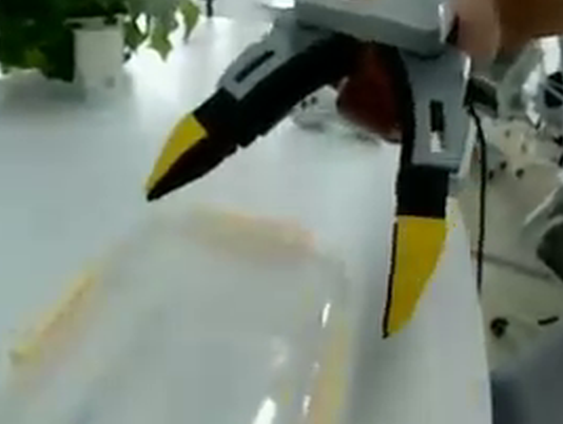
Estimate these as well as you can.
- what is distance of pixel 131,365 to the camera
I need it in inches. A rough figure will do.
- 8 in
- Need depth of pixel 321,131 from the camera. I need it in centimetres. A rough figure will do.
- 59 cm
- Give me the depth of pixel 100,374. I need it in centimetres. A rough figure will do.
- 21 cm
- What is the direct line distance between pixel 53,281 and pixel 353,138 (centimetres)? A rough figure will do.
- 43 cm
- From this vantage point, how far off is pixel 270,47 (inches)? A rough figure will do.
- 9 in
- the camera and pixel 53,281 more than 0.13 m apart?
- Yes
